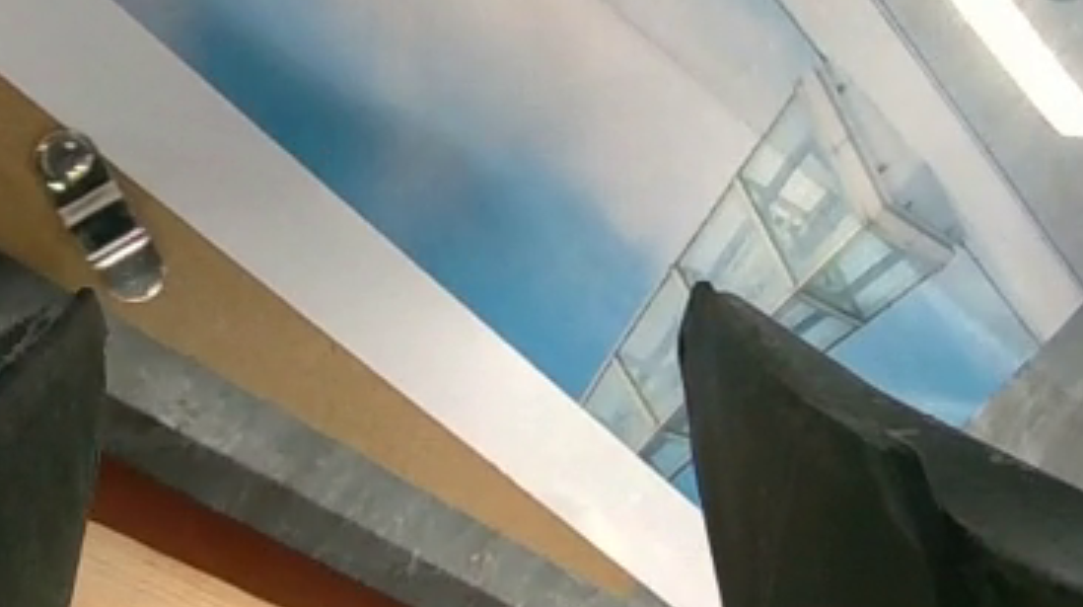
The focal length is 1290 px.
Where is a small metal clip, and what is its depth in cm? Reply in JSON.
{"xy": [99, 214], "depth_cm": 15.1}
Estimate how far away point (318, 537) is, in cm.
18.3
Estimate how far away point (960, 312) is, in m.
0.215
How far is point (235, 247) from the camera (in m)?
0.161
